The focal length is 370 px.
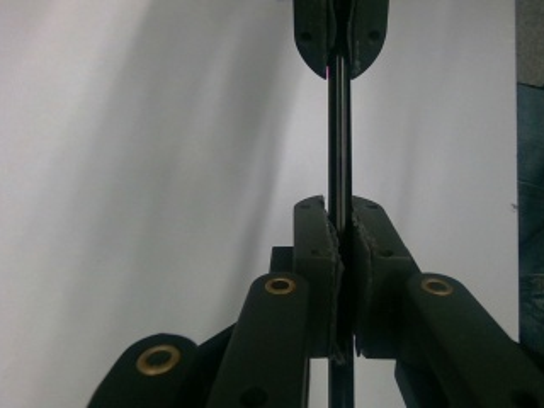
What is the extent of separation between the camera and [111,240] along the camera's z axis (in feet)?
0.561

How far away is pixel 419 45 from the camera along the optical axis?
0.627 ft

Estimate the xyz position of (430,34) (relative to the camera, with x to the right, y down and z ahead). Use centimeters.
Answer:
(8.6, -9.2, 19.3)

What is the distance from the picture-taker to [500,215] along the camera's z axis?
0.161 meters

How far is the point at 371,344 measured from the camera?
7.8cm

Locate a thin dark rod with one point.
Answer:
(337, 135)

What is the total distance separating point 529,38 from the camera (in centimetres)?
104.5

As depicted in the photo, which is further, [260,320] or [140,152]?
[140,152]

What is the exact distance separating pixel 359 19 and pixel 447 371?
0.234ft

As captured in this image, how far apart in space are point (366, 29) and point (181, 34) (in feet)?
0.492

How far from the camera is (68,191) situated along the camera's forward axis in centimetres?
18.0

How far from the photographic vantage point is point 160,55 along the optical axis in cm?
20.0

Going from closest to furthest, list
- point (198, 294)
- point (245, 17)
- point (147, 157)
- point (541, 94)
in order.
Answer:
point (198, 294) < point (147, 157) < point (245, 17) < point (541, 94)

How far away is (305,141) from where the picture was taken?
0.587ft

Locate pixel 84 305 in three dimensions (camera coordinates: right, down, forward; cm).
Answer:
(-7.9, 4.3, 16.3)

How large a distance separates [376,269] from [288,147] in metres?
0.112

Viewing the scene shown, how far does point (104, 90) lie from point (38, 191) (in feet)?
0.193

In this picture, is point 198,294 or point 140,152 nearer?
point 198,294
